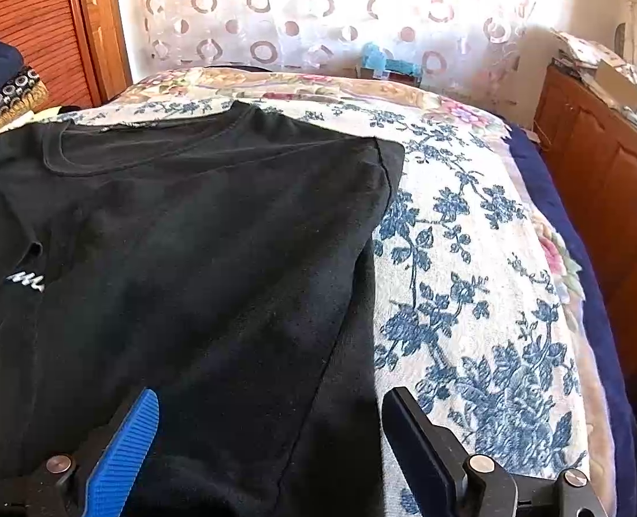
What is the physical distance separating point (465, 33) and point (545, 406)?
190.6 centimetres

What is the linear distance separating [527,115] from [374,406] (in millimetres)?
2068

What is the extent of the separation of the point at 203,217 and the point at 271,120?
0.386 feet

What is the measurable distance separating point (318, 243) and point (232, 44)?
79.71 inches

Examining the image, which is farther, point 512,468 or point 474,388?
point 474,388

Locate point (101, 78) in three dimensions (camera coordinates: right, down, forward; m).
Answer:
(-0.772, -0.710, 1.072)

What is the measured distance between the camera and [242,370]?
124 mm

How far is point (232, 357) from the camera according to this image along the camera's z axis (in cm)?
12.6

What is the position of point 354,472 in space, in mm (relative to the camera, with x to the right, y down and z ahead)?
(13, 67, 102)

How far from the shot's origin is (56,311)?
0.444 ft

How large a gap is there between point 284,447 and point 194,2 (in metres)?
2.179

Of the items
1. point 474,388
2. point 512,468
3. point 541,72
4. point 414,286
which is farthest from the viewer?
point 541,72

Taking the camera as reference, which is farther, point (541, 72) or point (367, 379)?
point (541, 72)

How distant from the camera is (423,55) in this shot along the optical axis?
1607 mm

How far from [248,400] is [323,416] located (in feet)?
0.087

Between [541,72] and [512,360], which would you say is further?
[541,72]

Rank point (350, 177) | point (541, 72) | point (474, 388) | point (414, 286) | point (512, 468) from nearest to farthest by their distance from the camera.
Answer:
1. point (512, 468)
2. point (474, 388)
3. point (414, 286)
4. point (350, 177)
5. point (541, 72)

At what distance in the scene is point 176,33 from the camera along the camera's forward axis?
5.588ft

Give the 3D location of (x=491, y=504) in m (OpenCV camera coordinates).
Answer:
(0.039, 0.049, 0.058)

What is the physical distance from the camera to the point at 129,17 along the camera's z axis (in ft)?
5.318

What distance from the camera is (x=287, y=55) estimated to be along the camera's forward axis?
1.753 m

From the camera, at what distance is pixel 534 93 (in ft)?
5.075

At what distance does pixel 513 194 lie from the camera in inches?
9.11
